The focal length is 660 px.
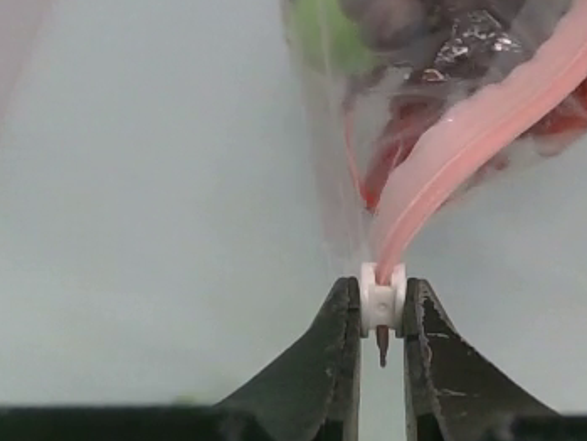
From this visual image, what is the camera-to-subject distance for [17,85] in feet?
1.834

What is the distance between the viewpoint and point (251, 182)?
45.8cm

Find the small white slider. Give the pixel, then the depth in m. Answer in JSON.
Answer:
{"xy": [382, 297], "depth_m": 0.132}

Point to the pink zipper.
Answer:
(564, 79)

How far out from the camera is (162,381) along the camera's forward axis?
45.3 cm

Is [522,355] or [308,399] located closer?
[308,399]

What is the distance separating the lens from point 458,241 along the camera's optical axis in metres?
0.389

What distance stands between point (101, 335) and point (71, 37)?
243mm

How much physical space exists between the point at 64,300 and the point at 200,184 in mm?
132

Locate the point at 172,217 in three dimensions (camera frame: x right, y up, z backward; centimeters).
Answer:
(-8.3, 0.2, -47.8)

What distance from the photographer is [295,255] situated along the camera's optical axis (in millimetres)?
432

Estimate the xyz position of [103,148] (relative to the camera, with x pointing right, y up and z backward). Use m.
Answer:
(-0.140, 0.054, -0.517)

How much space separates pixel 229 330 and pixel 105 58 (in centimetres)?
24.4

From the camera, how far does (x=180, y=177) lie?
48.3 centimetres

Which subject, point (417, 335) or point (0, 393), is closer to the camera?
point (417, 335)

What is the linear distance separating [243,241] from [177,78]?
141 mm

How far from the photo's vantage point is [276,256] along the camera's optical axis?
438 millimetres

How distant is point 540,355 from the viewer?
35.5 cm

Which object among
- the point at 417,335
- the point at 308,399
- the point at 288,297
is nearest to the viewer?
the point at 308,399
